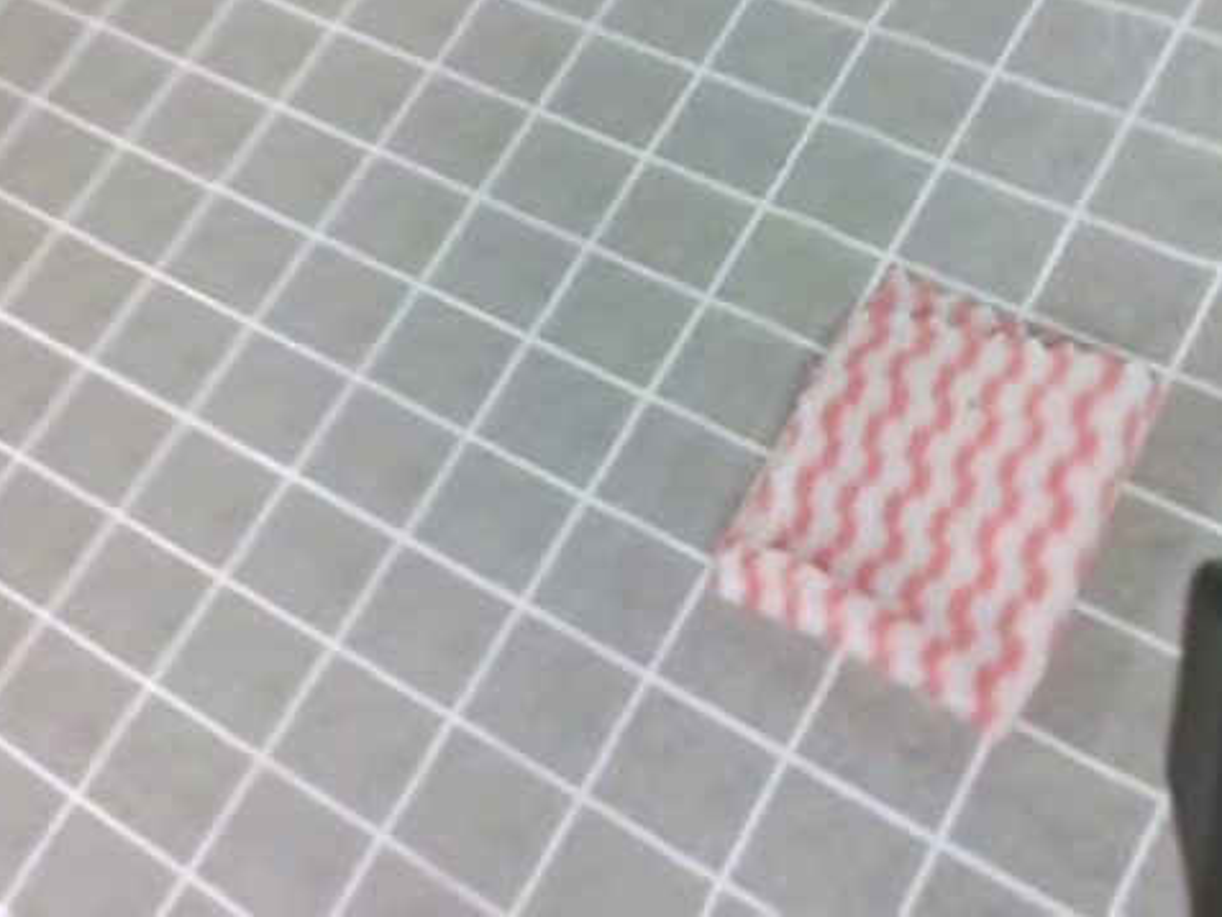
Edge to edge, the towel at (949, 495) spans 99 millimetres.
